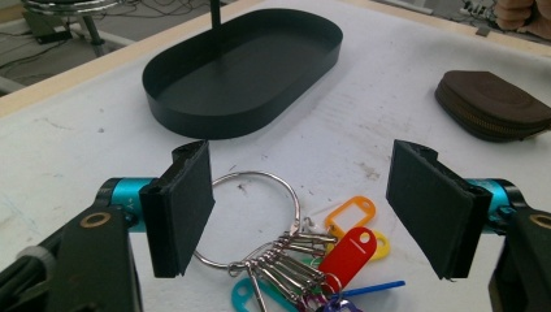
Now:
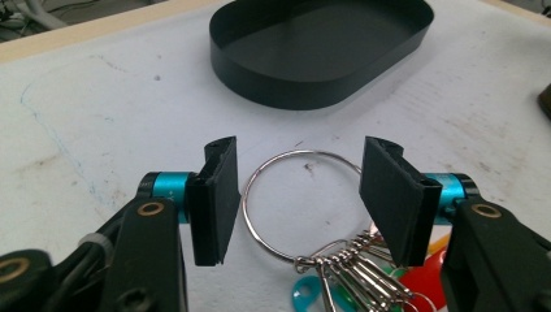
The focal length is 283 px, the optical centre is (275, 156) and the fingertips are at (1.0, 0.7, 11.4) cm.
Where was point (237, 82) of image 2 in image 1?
[174, 122]
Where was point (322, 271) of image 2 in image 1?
[251, 271]
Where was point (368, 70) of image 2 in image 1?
[291, 92]
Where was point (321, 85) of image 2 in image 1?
[250, 111]
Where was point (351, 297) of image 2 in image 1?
[277, 288]
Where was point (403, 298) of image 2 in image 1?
[318, 280]
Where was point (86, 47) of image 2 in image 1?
[30, 112]
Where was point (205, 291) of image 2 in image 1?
[157, 309]
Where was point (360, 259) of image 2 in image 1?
[283, 255]
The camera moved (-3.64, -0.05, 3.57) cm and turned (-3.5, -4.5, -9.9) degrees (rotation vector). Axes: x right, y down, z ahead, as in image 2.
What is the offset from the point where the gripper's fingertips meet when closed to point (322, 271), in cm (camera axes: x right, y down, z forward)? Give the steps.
Match in image 1: (251, 271)
Lens distortion: small
With the camera's turn undone = (251, 271) rotated by (3.5, 4.5, 9.9) degrees = (256, 247)
Shift in x = 256 − 322 = -66 px
Pixels from centre = 256 − 275 = -19 px
Depth = (focal length × move right − pixels from centre × move ahead) / shift = (283 × (-3.64) − (-19) × 3.57) / (-66) = (-1030.12 − (-67.83)) / (-66) = -962.29 / (-66) = 14.6 cm
Right of the camera = (x − centre x) × depth / focal length = (322 − 275) × 14.6 / 283 = 2.4 cm
Down from the camera = (y − centre y) × depth / focal length = (271 − 156) × 14.6 / 283 = 5.9 cm
From the fingertips = (right, down, depth) − fingertips = (2.4, 5.9, 14.6) − (1.0, 0.7, 11.4) = (1.4, 5.2, 3.2) cm
Between the fingers? no
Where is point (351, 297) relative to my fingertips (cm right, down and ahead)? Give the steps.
Match in image 1: (277, 288)
Lens distortion: small
With the camera's turn undone = (277, 288) rotated by (3.5, 4.5, 9.9) degrees = (278, 268)
Shift in x = 278 − 351 = -73 px
Pixels from centre = 278 − 275 = 3 px
Depth = (focal length × move right − pixels from centre × move ahead) / shift = (283 × (-3.64) − 3 × 3.57) / (-73) = (-1030.12 − 10.71) / (-73) = -1040.83 / (-73) = 14.3 cm
Right of the camera = (x − centre x) × depth / focal length = (351 − 275) × 14.3 / 283 = 3.8 cm
Down from the camera = (y − centre y) × depth / focal length = (297 − 156) × 14.3 / 283 = 7.1 cm
From the fingertips = (right, down, depth) − fingertips = (3.8, 7.1, 14.3) − (1.0, 0.7, 11.4) = (2.8, 6.4, 2.9) cm
Between the fingers? no
